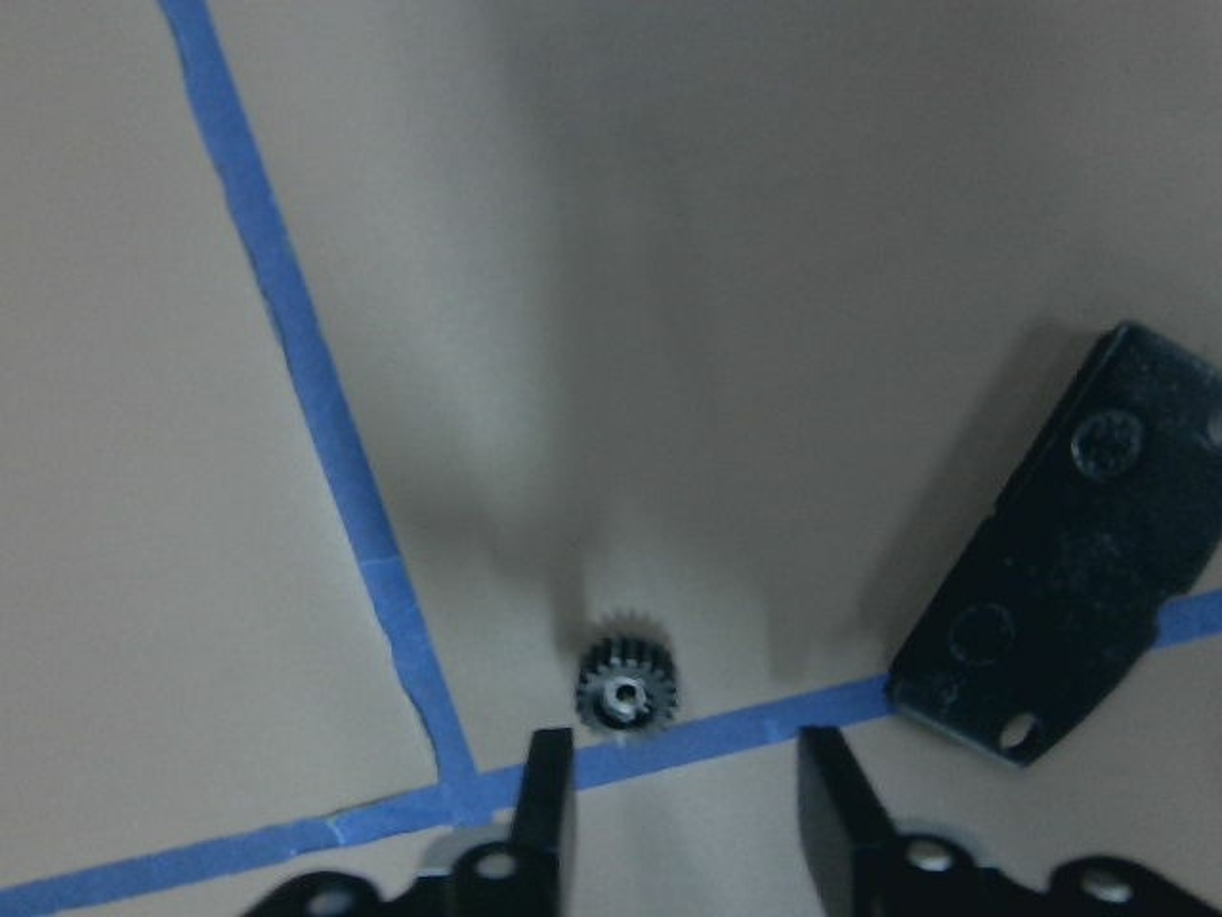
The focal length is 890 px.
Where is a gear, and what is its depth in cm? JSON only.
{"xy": [625, 677], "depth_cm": 18.5}
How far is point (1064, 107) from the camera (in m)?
0.170
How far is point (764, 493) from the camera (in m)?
0.185
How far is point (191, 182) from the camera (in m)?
0.176
